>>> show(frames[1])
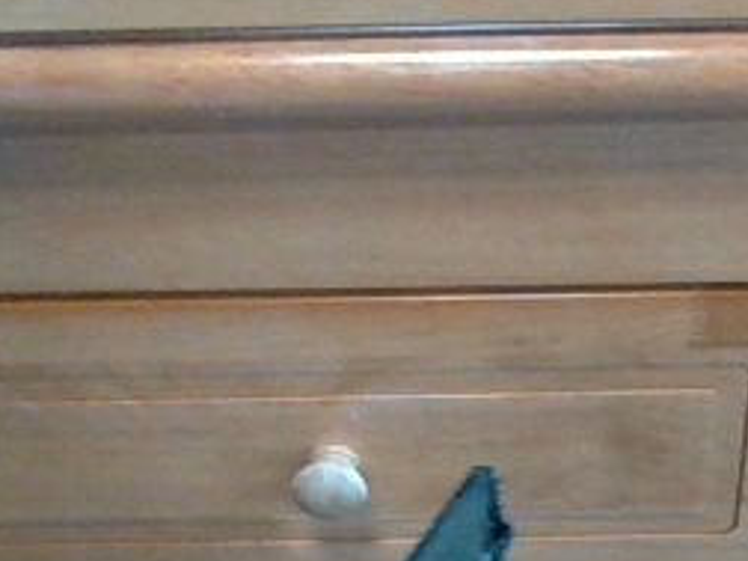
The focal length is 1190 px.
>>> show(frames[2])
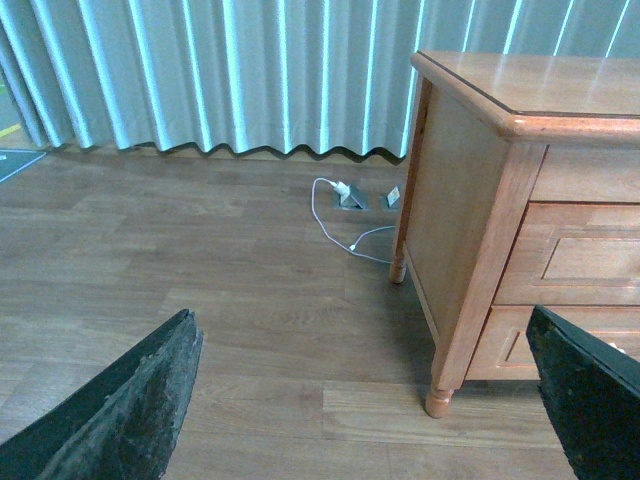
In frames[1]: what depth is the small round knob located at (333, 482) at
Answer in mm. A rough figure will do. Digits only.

402

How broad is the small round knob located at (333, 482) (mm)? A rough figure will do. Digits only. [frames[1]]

25

